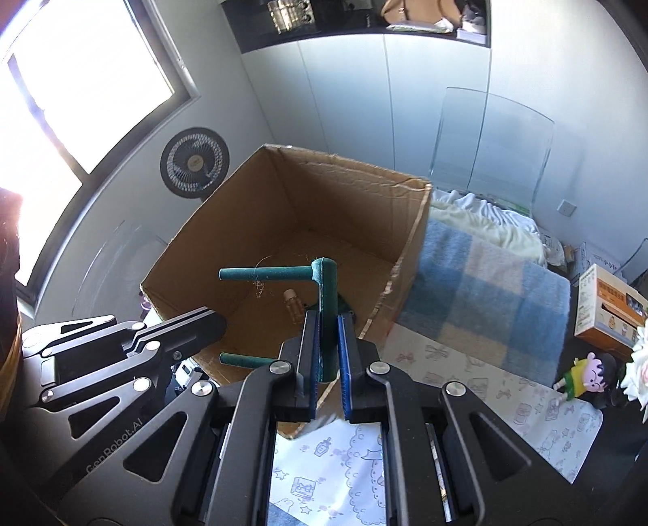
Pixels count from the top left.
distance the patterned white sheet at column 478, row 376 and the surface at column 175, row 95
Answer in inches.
about 62.5 inches

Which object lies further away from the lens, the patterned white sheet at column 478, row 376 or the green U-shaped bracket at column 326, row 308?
the patterned white sheet

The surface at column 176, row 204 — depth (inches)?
about 45.1 inches

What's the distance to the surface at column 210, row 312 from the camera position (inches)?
about 5.0 inches

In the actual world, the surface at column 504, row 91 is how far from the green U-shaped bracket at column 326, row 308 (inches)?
about 42.0 inches

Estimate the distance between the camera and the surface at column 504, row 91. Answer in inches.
about 24.1 inches

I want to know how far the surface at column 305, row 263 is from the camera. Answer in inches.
about 18.8 inches

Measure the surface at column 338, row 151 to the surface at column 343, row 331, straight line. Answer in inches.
about 57.8 inches

